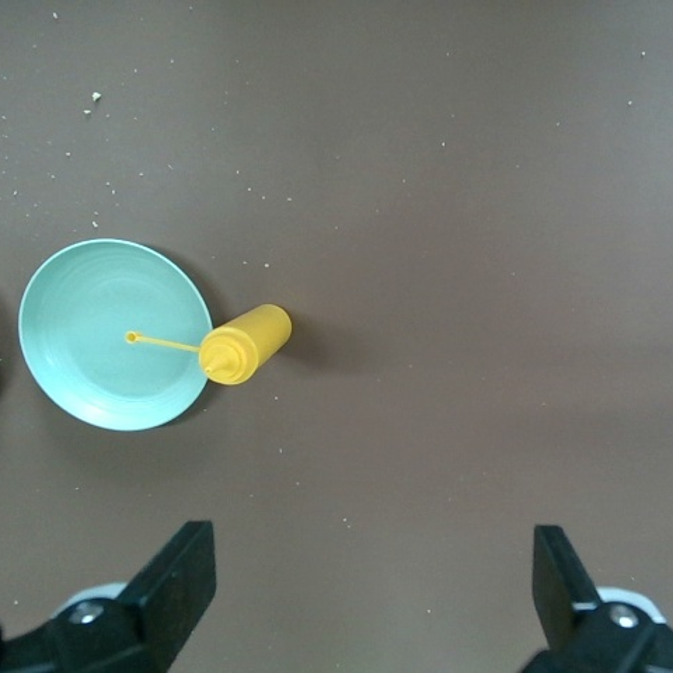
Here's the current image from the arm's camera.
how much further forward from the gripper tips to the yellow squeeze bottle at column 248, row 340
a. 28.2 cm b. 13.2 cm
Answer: a. 28.2 cm
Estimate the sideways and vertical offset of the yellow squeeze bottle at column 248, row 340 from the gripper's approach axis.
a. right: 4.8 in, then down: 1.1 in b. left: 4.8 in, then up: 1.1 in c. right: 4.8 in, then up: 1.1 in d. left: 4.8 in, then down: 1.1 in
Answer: b. left: 4.8 in, then up: 1.1 in
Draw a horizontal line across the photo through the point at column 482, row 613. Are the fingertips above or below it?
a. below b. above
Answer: b. above
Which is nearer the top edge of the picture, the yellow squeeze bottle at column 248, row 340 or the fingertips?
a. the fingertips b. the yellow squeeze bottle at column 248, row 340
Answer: b. the yellow squeeze bottle at column 248, row 340
